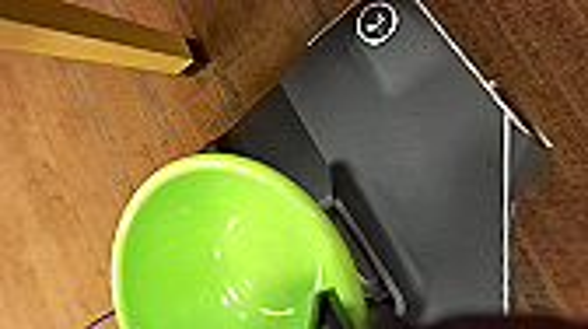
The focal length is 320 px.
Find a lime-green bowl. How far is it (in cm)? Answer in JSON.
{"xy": [229, 246], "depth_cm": 16.6}
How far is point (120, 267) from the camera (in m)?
0.146
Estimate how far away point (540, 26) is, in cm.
54.9
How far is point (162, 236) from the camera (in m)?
0.153
